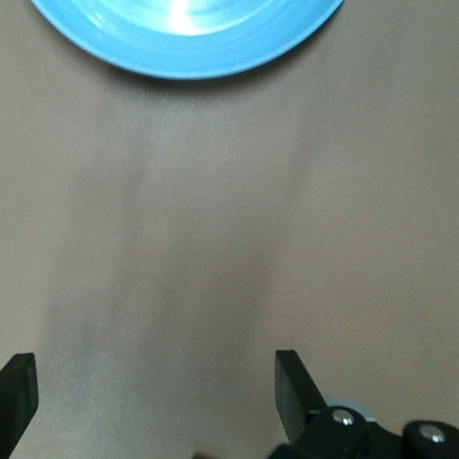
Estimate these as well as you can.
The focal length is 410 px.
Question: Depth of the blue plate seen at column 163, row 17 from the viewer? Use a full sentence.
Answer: The distance between the lens and the blue plate is 0.223 m.

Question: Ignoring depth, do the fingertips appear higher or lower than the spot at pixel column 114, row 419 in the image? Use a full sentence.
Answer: In the image, the fingertips appear higher than the spot at pixel column 114, row 419.

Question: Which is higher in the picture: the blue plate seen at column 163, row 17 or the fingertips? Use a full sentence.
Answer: The blue plate seen at column 163, row 17 is higher in the picture.

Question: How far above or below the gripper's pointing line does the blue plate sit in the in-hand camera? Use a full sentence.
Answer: According to the wrist camera, the blue plate sits relative to the claw's center line at 0.158 m up.

